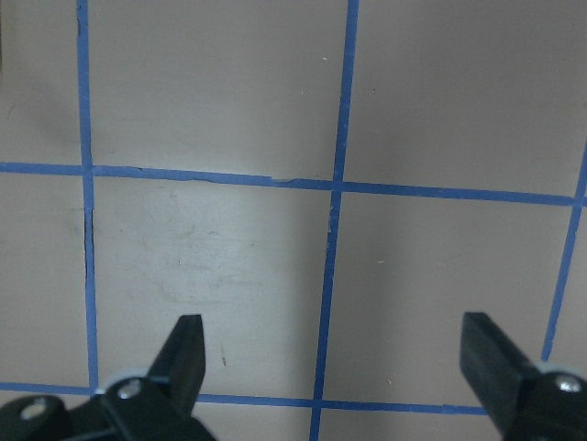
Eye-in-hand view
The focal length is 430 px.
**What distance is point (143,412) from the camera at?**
Around 9.0 cm.

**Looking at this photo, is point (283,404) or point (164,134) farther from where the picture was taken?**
Point (283,404), I'd say.

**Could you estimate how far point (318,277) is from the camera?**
43.4 cm, roughly.

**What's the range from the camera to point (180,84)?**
The camera is 39.2 cm from point (180,84).

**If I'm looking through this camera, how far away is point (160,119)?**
Somewhere near 39.9 cm.

